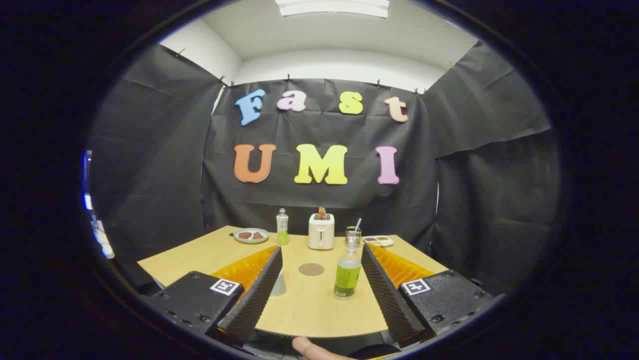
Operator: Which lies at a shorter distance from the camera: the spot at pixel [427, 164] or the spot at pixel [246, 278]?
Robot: the spot at pixel [246, 278]
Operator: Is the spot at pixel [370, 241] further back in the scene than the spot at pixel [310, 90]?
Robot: no
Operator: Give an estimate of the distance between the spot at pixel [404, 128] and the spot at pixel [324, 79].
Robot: ~85.0 cm
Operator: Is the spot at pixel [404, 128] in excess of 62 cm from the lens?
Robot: yes
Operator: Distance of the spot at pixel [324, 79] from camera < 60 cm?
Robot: no
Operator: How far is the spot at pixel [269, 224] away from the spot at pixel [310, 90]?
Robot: ~123.2 cm
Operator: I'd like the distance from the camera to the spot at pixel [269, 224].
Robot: ~100.1 cm
